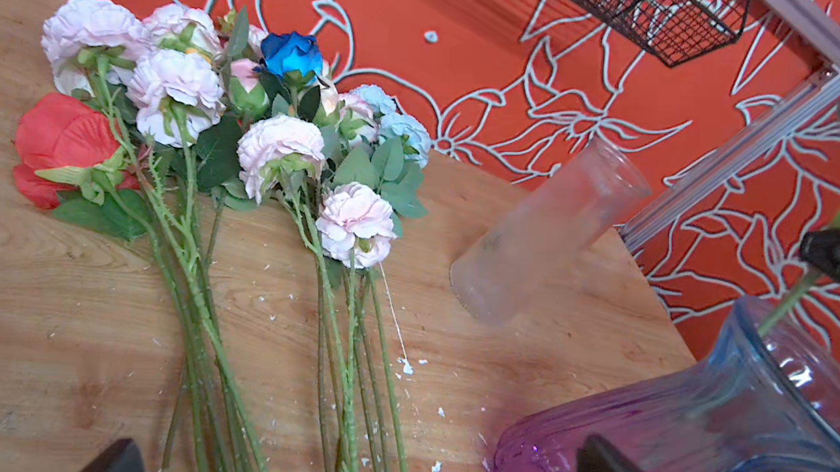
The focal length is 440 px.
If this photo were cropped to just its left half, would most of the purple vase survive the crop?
No
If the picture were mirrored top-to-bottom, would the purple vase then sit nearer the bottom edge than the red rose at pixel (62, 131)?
No
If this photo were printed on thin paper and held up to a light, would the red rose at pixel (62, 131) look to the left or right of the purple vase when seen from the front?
Left
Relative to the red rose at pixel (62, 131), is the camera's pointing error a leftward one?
No
